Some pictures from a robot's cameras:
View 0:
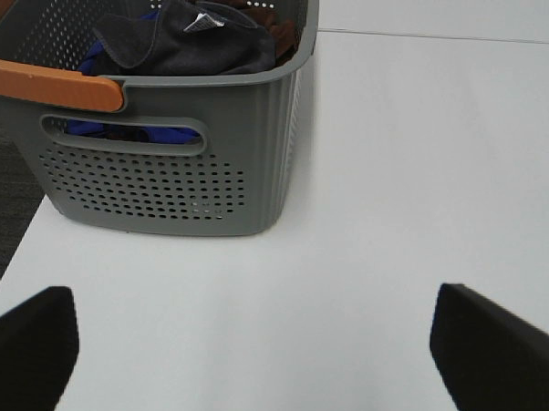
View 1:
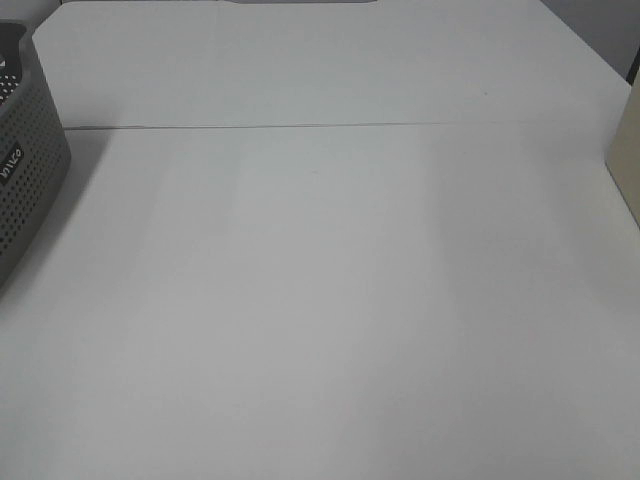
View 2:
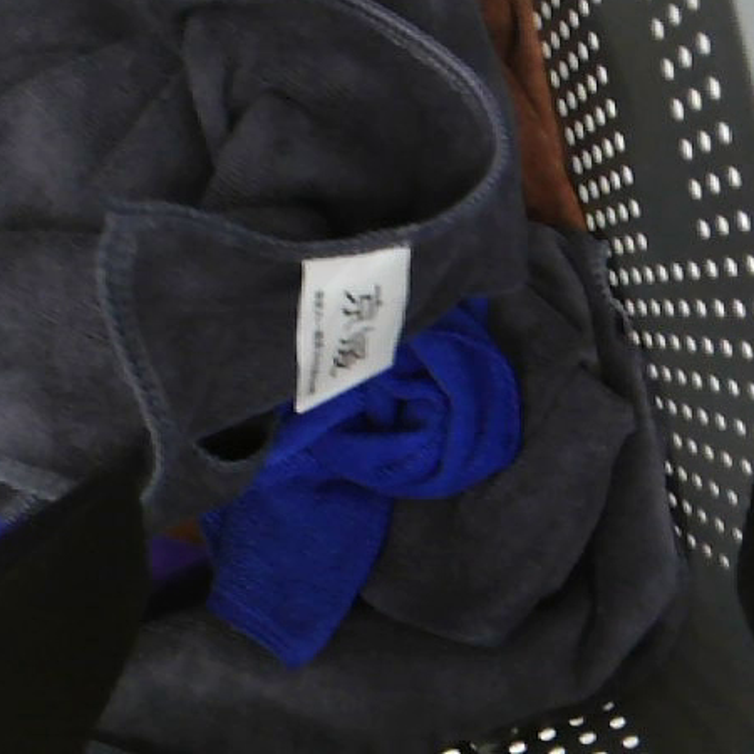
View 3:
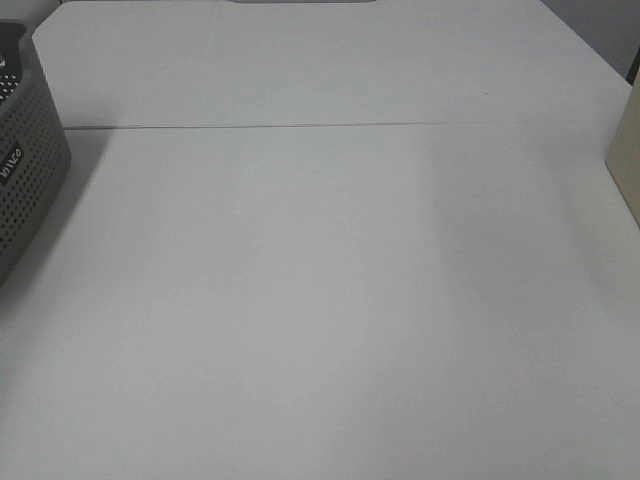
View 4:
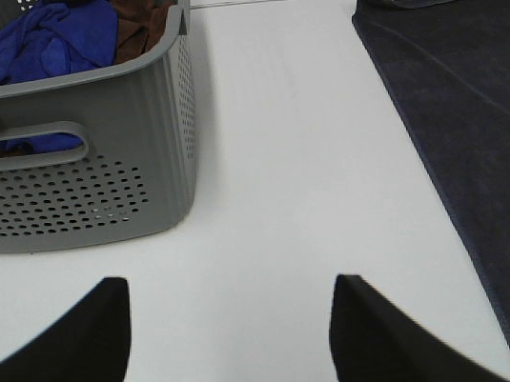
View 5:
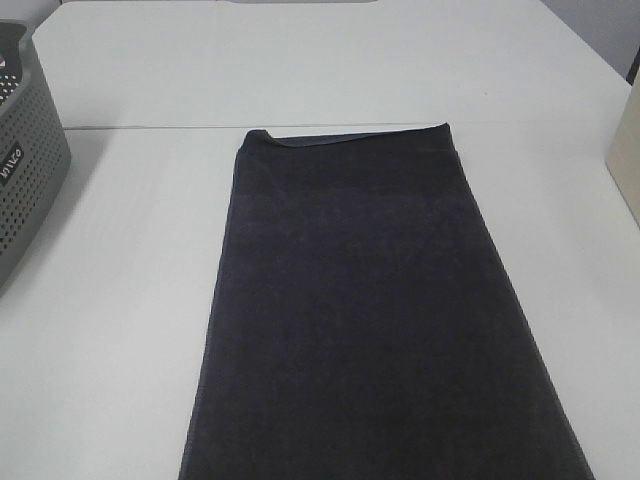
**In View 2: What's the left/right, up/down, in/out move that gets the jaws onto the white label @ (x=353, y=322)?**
Left: 0.7 inches; up: 0.3 inches; forward: 2.6 inches

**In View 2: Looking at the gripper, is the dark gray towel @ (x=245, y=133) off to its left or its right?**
Left

